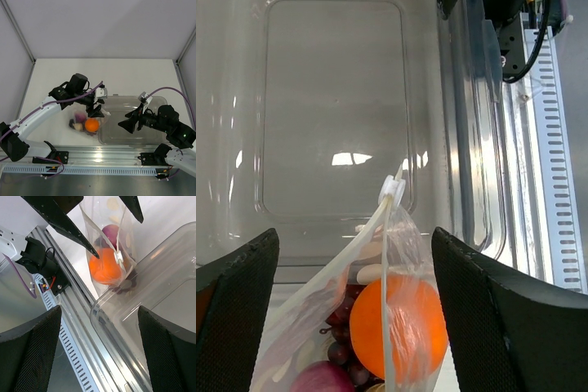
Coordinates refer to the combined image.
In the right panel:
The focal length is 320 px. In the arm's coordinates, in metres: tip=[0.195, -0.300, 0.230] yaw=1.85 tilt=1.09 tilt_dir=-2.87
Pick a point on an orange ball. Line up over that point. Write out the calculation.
Orange ball: pixel (398, 326)
Going straight down, the gripper lands at: (351, 253)
Gap right in the picture ≈ 0.031 m
Gap up in the picture ≈ -0.055 m
Picture right, in the arm's axes = (cos(yaw), sin(yaw)) = (cos(1.85), sin(1.85)) = (-0.276, 0.961)
Picture up, in the arm's axes = (-sin(yaw), cos(yaw)) = (-0.961, -0.276)
Move = gap right × picture right + gap up × picture up = 0.031 × (-0.276, 0.961) + (-0.055) × (-0.961, -0.276) = (0.044, 0.045) m
Goal = tip + move = (0.195, -0.300) + (0.044, 0.045) = (0.239, -0.255) m
Distance to move = √(0.044² + 0.045²) = 0.063 m
Lined up to begin with (within 0.02 m)? 0.063 ≥ 0.02, so no
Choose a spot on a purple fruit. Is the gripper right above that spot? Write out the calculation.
Purple fruit: pixel (327, 377)
Going straight down, the gripper lands at: (351, 253)
Gap right in the picture ≈ -0.020 m
Gap up in the picture ≈ -0.105 m
Picture right, in the arm's axes = (cos(yaw), sin(yaw)) = (cos(1.85), sin(1.85)) = (-0.276, 0.961)
Picture up, in the arm's axes = (-sin(yaw), cos(yaw)) = (-0.961, -0.276)
Move = gap right × picture right + gap up × picture up = -0.020 × (-0.276, 0.961) + (-0.105) × (-0.961, -0.276) = (0.106, 0.010) m
Goal = tip + move = (0.195, -0.300) + (0.106, 0.010) = (0.301, -0.290) m
Distance to move = √(0.106² + 0.010²) = 0.106 m
Lined up (within 0.02 m)? 0.106 ≥ 0.02, so no
